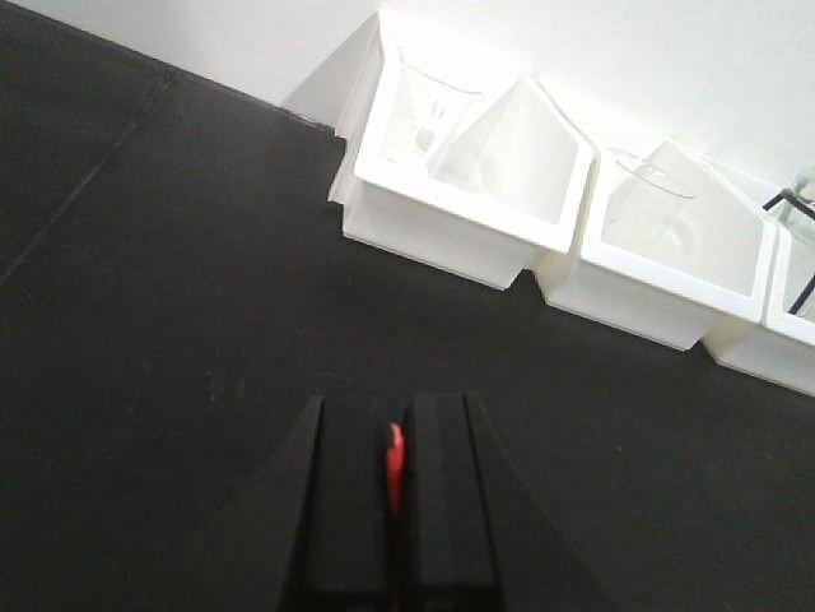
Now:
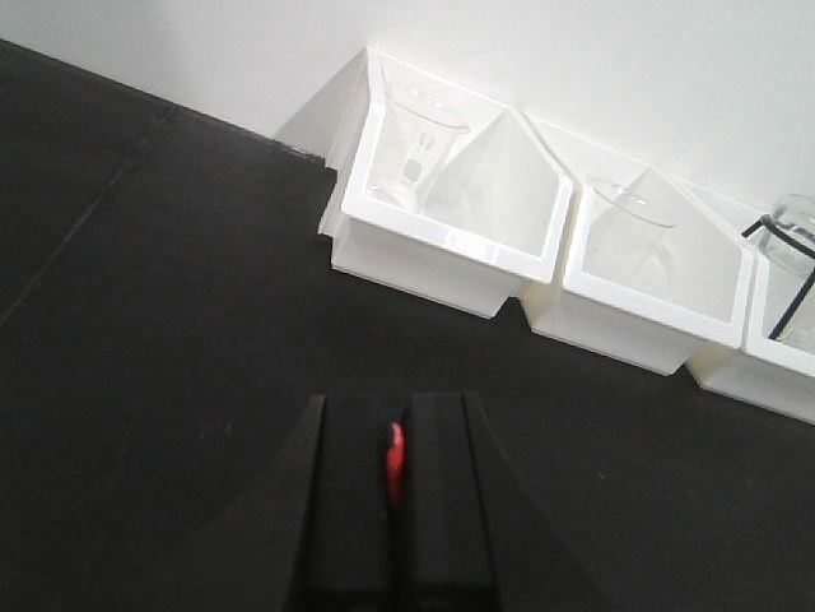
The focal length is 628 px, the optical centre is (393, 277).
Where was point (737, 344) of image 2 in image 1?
[757, 319]
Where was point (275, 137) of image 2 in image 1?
[283, 105]
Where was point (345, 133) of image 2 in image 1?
[356, 100]
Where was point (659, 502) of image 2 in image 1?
[677, 476]
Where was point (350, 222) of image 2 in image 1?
[363, 188]
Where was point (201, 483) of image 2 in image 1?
[211, 445]
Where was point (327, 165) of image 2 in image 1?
[337, 134]
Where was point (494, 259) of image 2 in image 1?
[510, 227]
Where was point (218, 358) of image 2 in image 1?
[227, 321]
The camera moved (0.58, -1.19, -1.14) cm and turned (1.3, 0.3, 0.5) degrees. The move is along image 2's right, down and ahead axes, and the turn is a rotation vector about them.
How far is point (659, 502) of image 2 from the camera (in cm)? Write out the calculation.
Match in image 1: (677, 476)
Lens distortion: small
Without the rotation = (677, 476) rotated by (-1.3, -0.3, -0.5) degrees = (677, 489)
Disparity in x = 677 - 659 = 18 px
Pixels from centre = 677 - 393 = 284 px
Depth = (focal length × move right - pixels from centre × move ahead) / disparity = (628 × 0.58 - 284 × (-1.14)) / 18 = (364.24 - (-323.76)) / 18 = 688 / 18 = 38.2 cm
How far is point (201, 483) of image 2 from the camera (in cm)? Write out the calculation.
Match in image 1: (211, 445)
Lens distortion: small
Without the rotation = (211, 445) rotated by (-1.3, -0.3, -0.5) degrees = (208, 462)
Disparity in y = 462 - 483 = -21 px
Pixels from centre = 462 - 277 = 185 px
Depth = (focal length × move down - pixels from centre × move ahead) / disparity = (628 × (-1.19) - 185 × (-1.14)) / (-21) = (-747.32 - (-210.9)) / (-21) = -536.42 / (-21) = 25.5 cm
